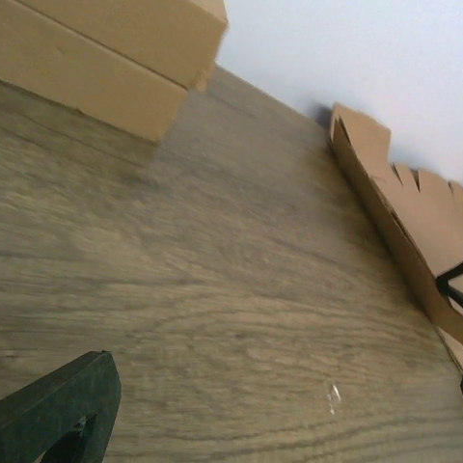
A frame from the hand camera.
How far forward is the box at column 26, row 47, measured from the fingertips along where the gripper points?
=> Close to 21.4 centimetres.
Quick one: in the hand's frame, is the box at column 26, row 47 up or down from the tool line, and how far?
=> It's 8.0 centimetres up in the gripper's frame.
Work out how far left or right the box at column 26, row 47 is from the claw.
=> Approximately 18.0 centimetres to the left.
